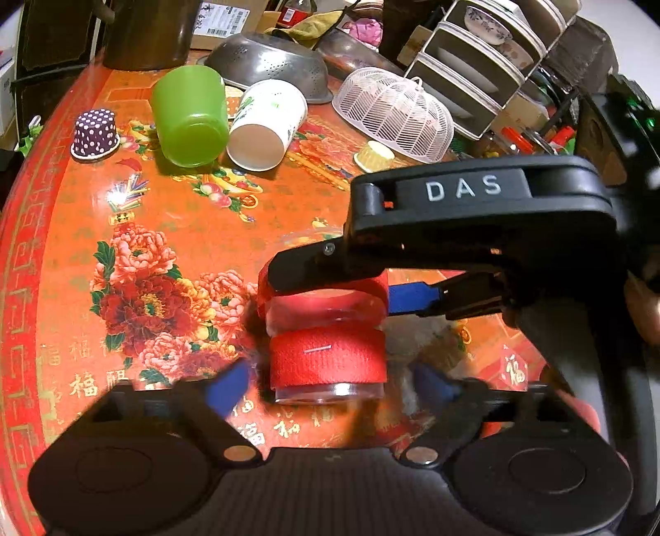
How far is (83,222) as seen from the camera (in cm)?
15.8

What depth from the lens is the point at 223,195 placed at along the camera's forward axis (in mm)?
227

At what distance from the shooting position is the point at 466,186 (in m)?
0.072

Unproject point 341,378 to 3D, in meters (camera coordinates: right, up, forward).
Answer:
(0.005, -0.034, 0.117)

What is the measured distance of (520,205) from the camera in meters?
0.065

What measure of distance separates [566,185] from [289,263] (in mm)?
99

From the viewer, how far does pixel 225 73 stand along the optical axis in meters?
0.358

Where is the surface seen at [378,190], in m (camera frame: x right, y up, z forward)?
(0.014, 0.029, 0.084)

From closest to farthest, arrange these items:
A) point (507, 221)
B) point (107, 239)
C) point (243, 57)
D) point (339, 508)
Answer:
1. point (339, 508)
2. point (507, 221)
3. point (107, 239)
4. point (243, 57)

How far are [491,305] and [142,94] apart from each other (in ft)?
1.382

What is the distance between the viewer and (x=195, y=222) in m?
0.202

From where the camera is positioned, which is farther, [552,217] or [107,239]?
[107,239]

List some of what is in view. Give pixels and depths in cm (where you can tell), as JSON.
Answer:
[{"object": "colander", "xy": [268, 62], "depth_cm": 36.3}, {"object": "purple dotted cupcake liner", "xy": [94, 134], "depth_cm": 16.9}, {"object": "white mesh cover", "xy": [396, 114]}, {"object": "white paper cup", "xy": [266, 126], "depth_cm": 21.5}, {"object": "green cup", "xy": [190, 118], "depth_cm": 18.3}]

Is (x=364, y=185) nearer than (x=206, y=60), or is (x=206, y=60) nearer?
(x=364, y=185)

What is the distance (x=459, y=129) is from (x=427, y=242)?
0.625 meters

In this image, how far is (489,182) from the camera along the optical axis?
69 mm

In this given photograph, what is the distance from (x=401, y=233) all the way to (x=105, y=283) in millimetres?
166

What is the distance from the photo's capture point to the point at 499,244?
8.4 cm
